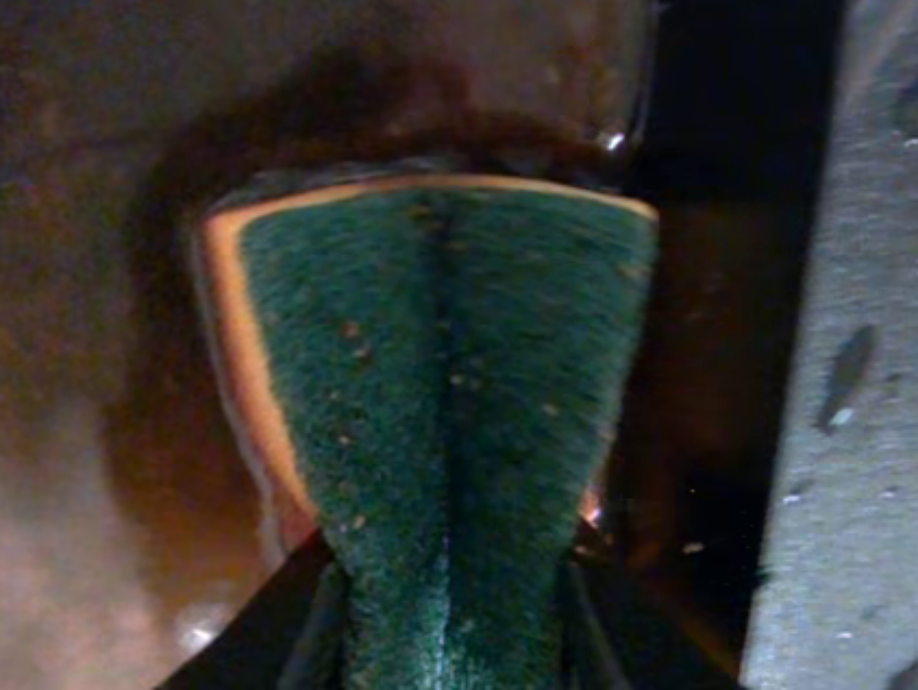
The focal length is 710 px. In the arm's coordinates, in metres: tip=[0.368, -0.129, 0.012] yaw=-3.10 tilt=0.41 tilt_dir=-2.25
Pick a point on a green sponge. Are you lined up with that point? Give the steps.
Green sponge: at (433, 294)
Going straight down, the gripper lands at: (448, 550)
Error right in the picture ≈ -0.004 m
Error up in the picture ≈ 0.035 m
Picture right, in the arm's axes = (cos(yaw), sin(yaw)) = (cos(-3.10), sin(-3.10)) = (-0.999, -0.042)
Picture up, in the arm's axes = (-sin(yaw), cos(yaw)) = (0.042, -0.999)
Move = error right × picture right + error up × picture up = -0.004 × (-0.999, -0.042) + 0.035 × (0.042, -0.999) = (0.005, -0.035) m
Target = tip + move = (0.368, -0.129) + (0.005, -0.035) = (0.373, -0.164) m
Length of the move = √(0.005² + (-0.035)²) = 0.035 m
Lined up (within 0.02 m)? 0.035 ≥ 0.02, so no
